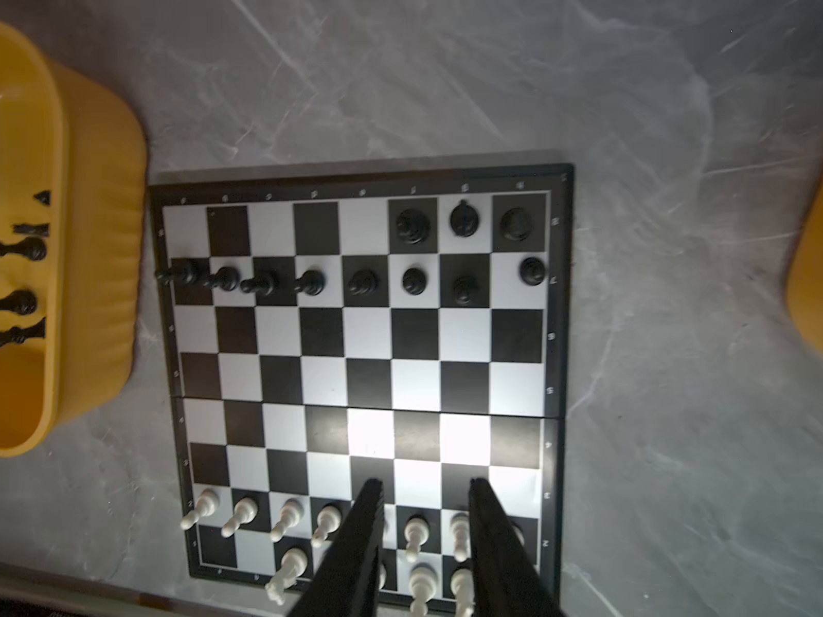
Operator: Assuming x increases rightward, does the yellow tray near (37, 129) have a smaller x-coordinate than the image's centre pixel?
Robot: yes
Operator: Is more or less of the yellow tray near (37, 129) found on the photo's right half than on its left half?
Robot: less
